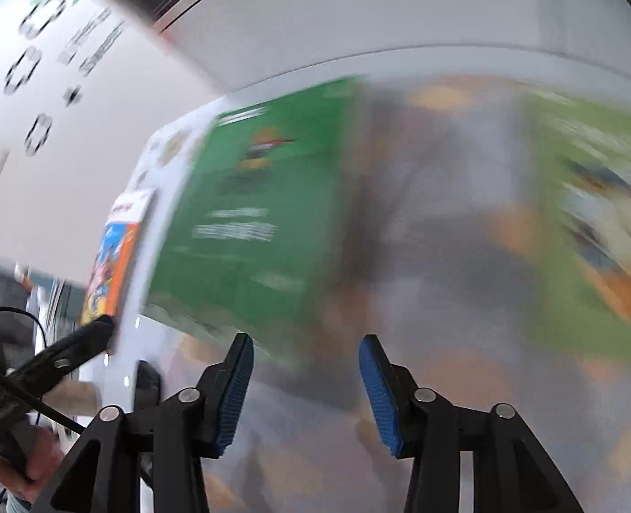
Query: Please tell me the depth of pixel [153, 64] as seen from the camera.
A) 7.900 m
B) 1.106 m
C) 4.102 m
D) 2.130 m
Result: B) 1.106 m
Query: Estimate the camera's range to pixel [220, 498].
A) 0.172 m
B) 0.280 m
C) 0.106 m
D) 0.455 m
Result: A) 0.172 m
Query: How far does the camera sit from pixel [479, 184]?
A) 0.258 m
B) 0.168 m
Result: B) 0.168 m
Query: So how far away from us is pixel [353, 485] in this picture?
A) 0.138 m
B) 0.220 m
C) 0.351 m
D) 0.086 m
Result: A) 0.138 m
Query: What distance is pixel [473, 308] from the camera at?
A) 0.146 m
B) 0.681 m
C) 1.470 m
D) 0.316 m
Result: A) 0.146 m
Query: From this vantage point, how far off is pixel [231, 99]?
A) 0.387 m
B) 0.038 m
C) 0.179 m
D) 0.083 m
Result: A) 0.387 m
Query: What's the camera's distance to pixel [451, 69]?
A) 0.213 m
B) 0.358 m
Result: A) 0.213 m
